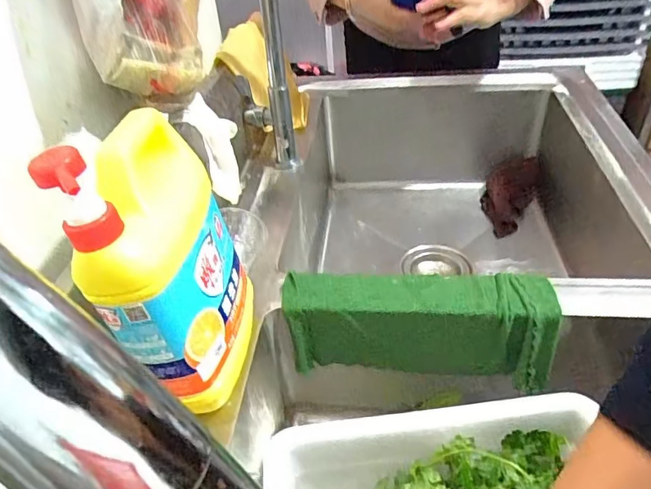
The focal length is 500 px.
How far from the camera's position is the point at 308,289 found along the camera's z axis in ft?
1.728

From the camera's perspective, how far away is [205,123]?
1.948 ft

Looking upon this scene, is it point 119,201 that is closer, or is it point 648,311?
point 119,201

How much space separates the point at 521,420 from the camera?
48.0 cm

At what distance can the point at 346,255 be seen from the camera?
89.0cm

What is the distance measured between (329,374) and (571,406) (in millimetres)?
259

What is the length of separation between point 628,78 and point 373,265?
4.155ft

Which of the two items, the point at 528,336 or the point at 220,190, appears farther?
the point at 220,190

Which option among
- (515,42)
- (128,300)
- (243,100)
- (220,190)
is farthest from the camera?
(515,42)

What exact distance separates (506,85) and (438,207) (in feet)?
0.831

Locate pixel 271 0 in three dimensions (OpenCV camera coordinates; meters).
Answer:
(-0.067, -0.301, 0.621)

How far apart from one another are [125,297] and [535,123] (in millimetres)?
829

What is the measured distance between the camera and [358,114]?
3.251 ft

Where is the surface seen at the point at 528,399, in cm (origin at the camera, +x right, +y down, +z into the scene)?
(19.5, 14.8, 48.2)

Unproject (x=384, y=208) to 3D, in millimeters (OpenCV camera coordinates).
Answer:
(117, -70, 998)

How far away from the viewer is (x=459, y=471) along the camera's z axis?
0.487m

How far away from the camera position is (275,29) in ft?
2.207

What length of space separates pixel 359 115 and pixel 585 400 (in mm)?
677

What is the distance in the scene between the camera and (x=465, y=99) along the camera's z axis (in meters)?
0.916

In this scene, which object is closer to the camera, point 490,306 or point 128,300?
point 128,300

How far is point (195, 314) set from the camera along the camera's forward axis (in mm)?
372

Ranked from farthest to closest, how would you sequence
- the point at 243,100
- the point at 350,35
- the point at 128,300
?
1. the point at 350,35
2. the point at 243,100
3. the point at 128,300
